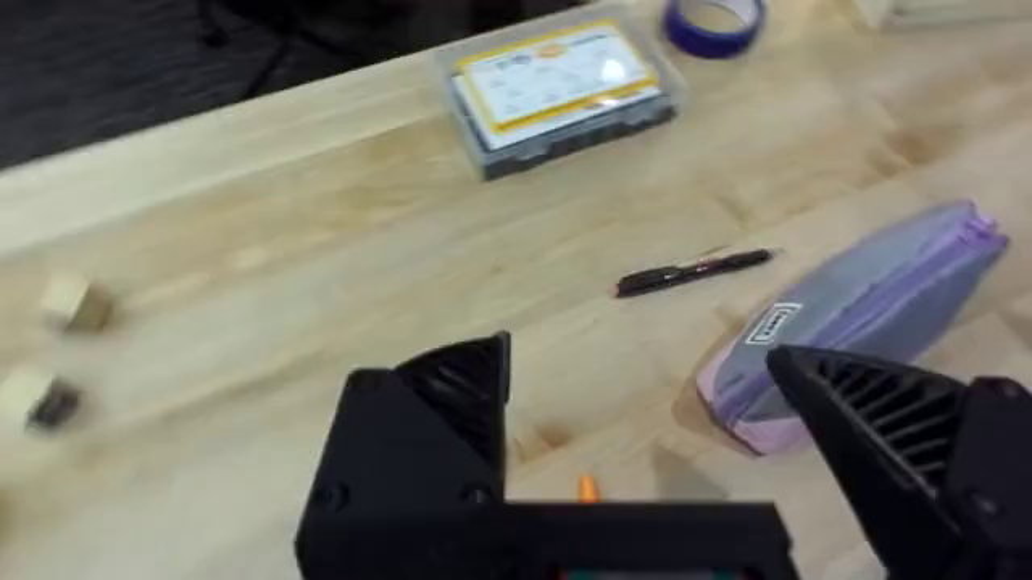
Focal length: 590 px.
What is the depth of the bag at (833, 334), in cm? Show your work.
Physical span ≈ 20.9 cm
Endpoints: (716, 419), (992, 220)
Span in the image = √((992 − 716)² + (419 − 220)²) = 340 px
Distance = focal length × physical span / span in the image = 590 × 20.9 / 340 = 36.3 cm
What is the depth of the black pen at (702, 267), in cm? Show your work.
Physical span ≈ 12.6 cm
Endpoints: (615, 289), (768, 251)
Span in the image = √((768 − 615)² + (289 − 251)²) = 158 px
Distance = focal length × physical span / span in the image = 590 × 12.6 / 158 = 47.1 cm
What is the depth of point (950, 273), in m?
0.357
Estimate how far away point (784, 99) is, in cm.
53.3
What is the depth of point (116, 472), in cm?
39.3
